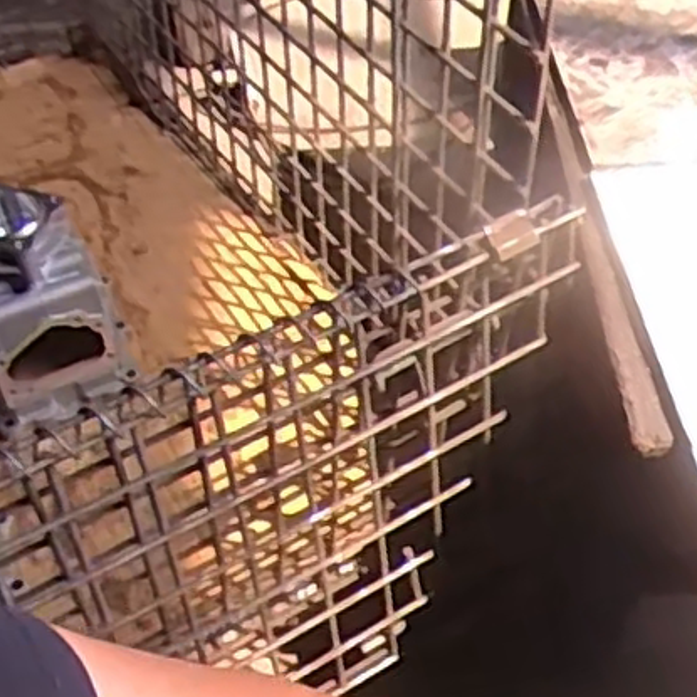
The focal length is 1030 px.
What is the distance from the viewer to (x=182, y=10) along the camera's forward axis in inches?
48.08

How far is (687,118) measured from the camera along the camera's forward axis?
88.6 cm

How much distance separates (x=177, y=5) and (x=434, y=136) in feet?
1.751

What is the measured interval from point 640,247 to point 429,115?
0.194 meters

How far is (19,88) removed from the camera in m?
1.417

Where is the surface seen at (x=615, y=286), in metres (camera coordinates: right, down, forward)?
(0.197, -0.046, 0.760)

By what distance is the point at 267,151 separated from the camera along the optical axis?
1.184 metres

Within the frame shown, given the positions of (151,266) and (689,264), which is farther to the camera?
(151,266)

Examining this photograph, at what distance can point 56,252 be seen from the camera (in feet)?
3.217

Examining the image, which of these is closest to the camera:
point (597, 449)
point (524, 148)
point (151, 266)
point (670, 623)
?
point (524, 148)

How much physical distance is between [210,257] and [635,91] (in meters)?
0.540

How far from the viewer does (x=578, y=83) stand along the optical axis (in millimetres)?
913

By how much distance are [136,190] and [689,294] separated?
787 millimetres

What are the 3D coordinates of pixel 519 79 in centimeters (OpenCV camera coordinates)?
(11.7, -18.4, 70.5)

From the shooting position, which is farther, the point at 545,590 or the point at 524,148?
the point at 545,590

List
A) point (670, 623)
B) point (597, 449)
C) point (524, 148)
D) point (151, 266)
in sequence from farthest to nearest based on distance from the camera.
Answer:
point (151, 266) → point (670, 623) → point (597, 449) → point (524, 148)

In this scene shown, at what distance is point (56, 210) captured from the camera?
96.5 centimetres

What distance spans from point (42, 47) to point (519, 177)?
0.991m

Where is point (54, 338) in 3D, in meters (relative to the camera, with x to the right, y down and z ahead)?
(-0.291, -0.010, 1.021)

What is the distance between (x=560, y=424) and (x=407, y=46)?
33.5cm

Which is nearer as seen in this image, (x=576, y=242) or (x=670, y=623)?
(x=576, y=242)

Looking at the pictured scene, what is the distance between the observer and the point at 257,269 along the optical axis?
3.986 feet

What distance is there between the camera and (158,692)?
32.0 centimetres
